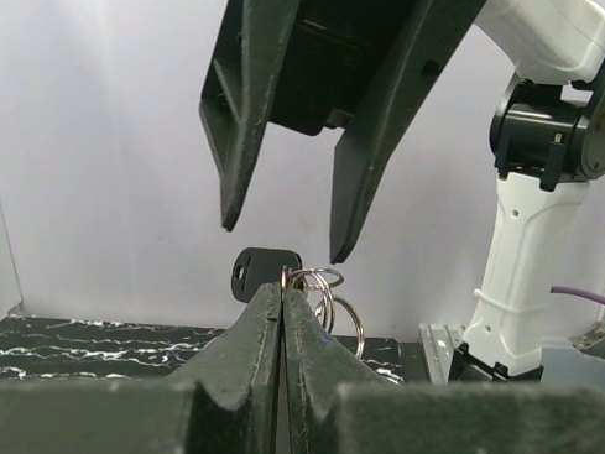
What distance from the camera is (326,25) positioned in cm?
19.3

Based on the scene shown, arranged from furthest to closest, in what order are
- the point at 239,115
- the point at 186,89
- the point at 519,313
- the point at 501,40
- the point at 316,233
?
the point at 316,233 > the point at 186,89 > the point at 519,313 > the point at 501,40 > the point at 239,115

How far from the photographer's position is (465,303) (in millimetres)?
816

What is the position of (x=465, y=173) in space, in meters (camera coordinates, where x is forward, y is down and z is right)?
(0.740, -0.080, 0.246)

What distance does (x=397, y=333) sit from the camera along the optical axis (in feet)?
2.769

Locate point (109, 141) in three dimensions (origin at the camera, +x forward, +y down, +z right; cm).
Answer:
(77.3, -13.8, -31.1)

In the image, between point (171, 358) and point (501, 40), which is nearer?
point (501, 40)

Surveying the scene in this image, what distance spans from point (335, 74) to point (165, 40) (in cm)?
58.1

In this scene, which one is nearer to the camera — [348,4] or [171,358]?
[348,4]

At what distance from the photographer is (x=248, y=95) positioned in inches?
6.88

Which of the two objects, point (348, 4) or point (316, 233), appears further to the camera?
point (316, 233)

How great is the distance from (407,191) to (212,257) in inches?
13.43

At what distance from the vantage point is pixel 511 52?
1.264ft

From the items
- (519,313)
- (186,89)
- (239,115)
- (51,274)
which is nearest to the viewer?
(239,115)

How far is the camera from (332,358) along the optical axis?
0.088 m

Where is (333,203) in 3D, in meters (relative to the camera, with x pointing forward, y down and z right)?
(0.208, -0.010, 0.013)

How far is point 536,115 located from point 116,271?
2.334 ft

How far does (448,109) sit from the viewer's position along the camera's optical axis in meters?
0.709

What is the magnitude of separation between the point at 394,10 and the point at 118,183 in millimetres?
697

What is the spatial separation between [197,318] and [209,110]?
0.700 meters

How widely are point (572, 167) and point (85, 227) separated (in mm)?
739

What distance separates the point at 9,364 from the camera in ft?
2.364

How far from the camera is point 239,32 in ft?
0.666
